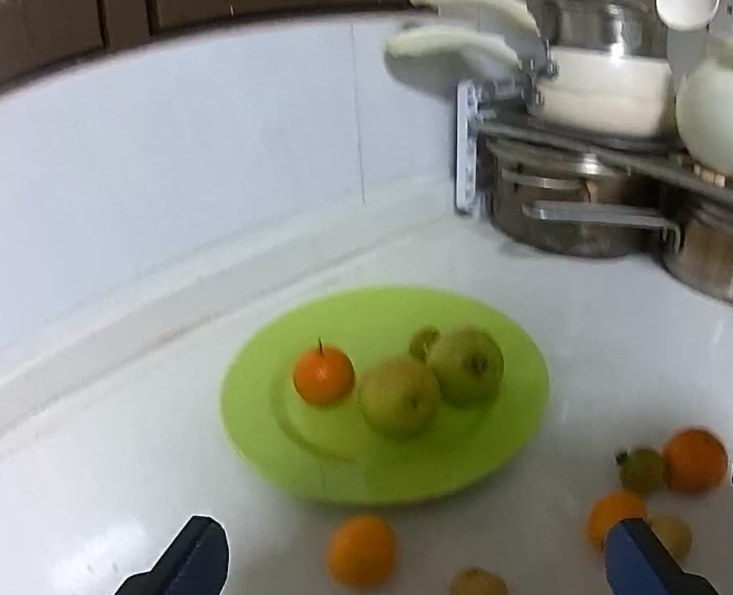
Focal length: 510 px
How far away from the viewer does the spot at (x=221, y=83) sit? Report lengths in inches. Leave out the unit.
15.5

Has the spot at (x=377, y=496) got more than 7 inches of space between it and the camera?
yes

Estimate how far from the lens the spot at (x=56, y=213) is. Report lengths in inches. Leave out the unit.
13.5

Estimate how far the spot at (x=501, y=43) lies from the spot at (x=467, y=89) in the physical scene. Report lengths in inches. Leave out the unit.
2.9

Quick one: depth of the spot at (x=162, y=249)? Report lengths in inches. Leave out the unit.
16.3

For this photo, is the spot at (x=467, y=89) or the spot at (x=620, y=367) closer to the camera?
spot at (x=620, y=367)

